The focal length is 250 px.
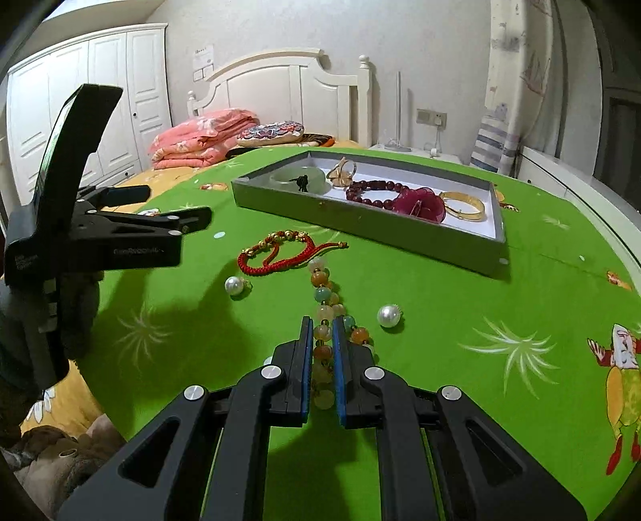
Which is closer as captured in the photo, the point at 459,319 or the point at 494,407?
the point at 494,407

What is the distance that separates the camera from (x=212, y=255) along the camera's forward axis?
0.696 ft

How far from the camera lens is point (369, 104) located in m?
1.19

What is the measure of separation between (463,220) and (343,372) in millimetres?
233

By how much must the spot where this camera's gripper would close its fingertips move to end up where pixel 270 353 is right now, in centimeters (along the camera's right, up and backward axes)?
(-3.0, -1.4, -0.3)

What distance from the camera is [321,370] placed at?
109 millimetres

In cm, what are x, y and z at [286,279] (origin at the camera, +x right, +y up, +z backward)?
(-2.7, -1.1, -18.1)

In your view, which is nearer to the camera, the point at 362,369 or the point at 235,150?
the point at 362,369

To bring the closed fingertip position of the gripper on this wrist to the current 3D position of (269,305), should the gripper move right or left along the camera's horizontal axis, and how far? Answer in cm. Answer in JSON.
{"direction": "left", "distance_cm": 3.7}

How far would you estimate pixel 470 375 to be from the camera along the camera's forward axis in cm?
10.9

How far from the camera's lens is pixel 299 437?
0.09 metres

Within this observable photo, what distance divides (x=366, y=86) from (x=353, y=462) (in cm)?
151.3

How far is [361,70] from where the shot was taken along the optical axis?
1061 millimetres

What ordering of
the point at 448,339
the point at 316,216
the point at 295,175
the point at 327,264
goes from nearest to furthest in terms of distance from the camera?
1. the point at 448,339
2. the point at 327,264
3. the point at 316,216
4. the point at 295,175

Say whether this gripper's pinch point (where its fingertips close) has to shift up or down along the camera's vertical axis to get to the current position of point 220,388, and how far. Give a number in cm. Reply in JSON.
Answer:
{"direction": "down", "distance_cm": 3.0}

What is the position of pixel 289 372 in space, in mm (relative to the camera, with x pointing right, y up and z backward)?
(-11, -36, -78)

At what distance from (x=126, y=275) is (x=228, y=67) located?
6.186 feet

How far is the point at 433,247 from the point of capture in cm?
18.3

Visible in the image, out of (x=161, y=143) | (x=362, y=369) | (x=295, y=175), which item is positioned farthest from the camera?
(x=161, y=143)

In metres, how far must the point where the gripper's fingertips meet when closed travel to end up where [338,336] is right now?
0.03

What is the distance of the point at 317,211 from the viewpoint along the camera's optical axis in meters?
0.23

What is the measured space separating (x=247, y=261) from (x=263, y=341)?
84mm

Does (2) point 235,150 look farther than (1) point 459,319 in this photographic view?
Yes

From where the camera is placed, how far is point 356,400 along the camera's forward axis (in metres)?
0.07

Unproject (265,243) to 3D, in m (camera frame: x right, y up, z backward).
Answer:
(-0.049, 0.018, -0.211)

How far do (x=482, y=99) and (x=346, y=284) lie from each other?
1.46m
